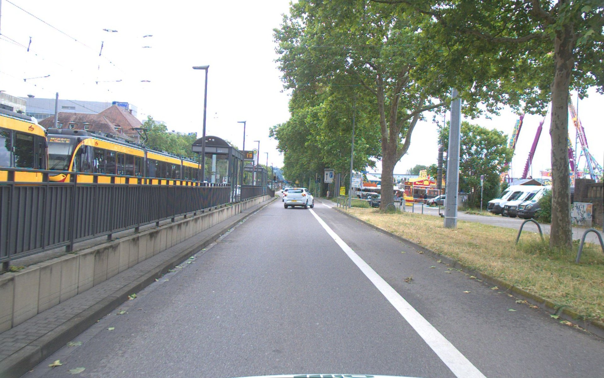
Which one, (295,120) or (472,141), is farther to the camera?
(295,120)

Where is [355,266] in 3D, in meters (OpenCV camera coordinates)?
(0.96, 1.52, 10.12)

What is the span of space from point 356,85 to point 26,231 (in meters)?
31.4

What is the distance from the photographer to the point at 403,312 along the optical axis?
6.40m

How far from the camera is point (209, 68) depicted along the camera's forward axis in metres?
17.0

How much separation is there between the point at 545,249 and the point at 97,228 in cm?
992

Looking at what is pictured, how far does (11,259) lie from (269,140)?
2870 inches

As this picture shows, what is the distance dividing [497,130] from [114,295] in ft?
173

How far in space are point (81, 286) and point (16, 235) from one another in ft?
4.66

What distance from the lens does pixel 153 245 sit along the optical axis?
31.5 ft

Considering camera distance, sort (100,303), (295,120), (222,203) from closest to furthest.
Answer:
(100,303), (222,203), (295,120)

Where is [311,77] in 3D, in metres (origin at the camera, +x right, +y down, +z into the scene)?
(0.31, -6.52, 32.15)

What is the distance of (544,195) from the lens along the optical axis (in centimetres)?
2991

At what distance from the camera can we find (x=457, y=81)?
16.3m

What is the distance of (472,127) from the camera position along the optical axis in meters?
54.0

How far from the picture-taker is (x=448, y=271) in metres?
9.77

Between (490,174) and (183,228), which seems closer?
(183,228)

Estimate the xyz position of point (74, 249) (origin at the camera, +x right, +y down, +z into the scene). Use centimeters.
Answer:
(-296, 77, 648)

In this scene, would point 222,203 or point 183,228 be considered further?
point 222,203

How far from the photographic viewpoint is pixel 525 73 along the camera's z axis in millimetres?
17291

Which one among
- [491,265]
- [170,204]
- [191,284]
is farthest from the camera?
[170,204]

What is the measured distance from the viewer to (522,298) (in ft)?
24.4

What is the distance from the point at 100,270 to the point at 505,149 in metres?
50.6
